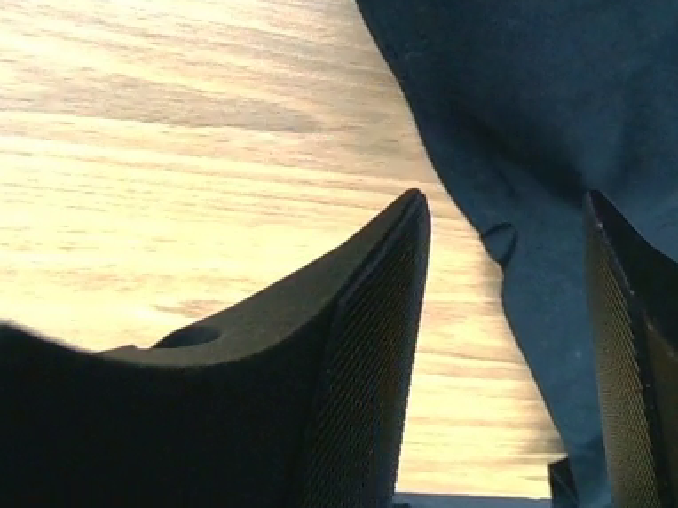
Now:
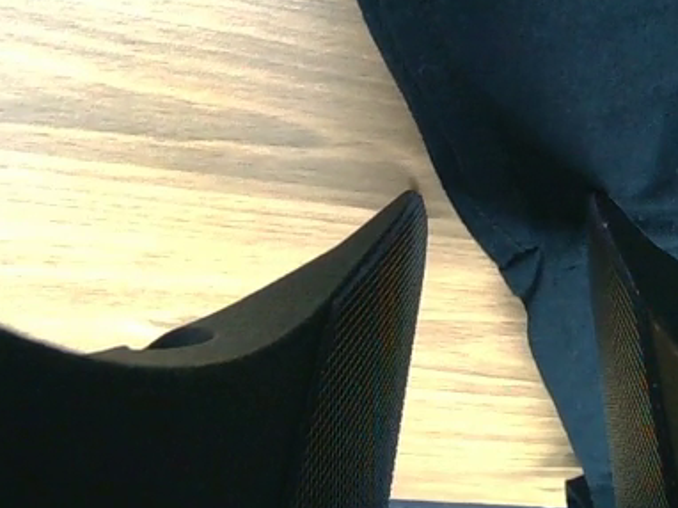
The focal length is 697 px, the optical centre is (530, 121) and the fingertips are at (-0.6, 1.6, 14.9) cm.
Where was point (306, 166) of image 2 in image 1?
[303, 150]
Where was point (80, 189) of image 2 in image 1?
[98, 175]
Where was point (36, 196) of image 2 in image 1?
[56, 182]
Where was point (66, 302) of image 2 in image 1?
[78, 288]
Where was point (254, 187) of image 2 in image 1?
[256, 171]
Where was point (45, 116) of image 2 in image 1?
[70, 106]
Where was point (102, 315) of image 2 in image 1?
[111, 300]
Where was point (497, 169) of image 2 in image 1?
[477, 149]
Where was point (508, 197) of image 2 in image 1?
[487, 176]
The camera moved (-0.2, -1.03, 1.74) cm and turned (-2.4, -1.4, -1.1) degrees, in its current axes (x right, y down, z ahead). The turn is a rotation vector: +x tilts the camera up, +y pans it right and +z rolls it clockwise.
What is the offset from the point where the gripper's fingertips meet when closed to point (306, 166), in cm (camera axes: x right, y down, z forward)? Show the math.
In image 1: (303, 150)
Lens distortion: small
Without the rotation = (303, 150) rotated by (2.4, 1.4, 1.1) degrees = (322, 117)
Disparity in y = 117 - 166 = -49 px
Pixels from centre = 117 - 121 = -4 px
Depth = (focal length * move down - pixels from centre * move ahead) / disparity = (697 * (-1.03) - (-4) * 1.74) / (-49) = (-717.91 - (-6.96)) / (-49) = -710.95 / (-49) = 14.5 cm
Right of the camera = (x - centre x) * depth / focal length = (306 - 530) * 14.5 / 697 = -4.7 cm
Down from the camera = (y - centre y) * depth / focal length = (166 - 121) * 14.5 / 697 = 0.9 cm
From the fingertips = (right, down, depth) - fingertips = (-4.7, 0.9, 14.5) - (-0.6, 1.6, 14.9) = (-4.1, -0.7, -0.4) cm
Is that point where the fingertips would close? maybe
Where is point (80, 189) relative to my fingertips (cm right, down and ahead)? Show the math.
In image 1: (98, 175)
Lens distortion: small
Without the rotation = (98, 175) rotated by (2.4, 1.4, 1.1) degrees = (121, 137)
Disparity in y = 137 - 189 = -52 px
Pixels from centre = 137 - 121 = 16 px
Depth = (focal length * move down - pixels from centre * move ahead) / disparity = (697 * (-1.03) - 16 * 1.74) / (-52) = (-717.91 - 27.84) / (-52) = -745.75 / (-52) = 14.3 cm
Right of the camera = (x - centre x) * depth / focal length = (80 - 530) * 14.3 / 697 = -9.2 cm
Down from the camera = (y - centre y) * depth / focal length = (189 - 121) * 14.3 / 697 = 1.4 cm
From the fingertips = (right, down, depth) - fingertips = (-9.2, 1.4, 14.3) - (-0.6, 1.6, 14.9) = (-8.6, -0.2, -0.6) cm
Is that point where the fingertips would close? no
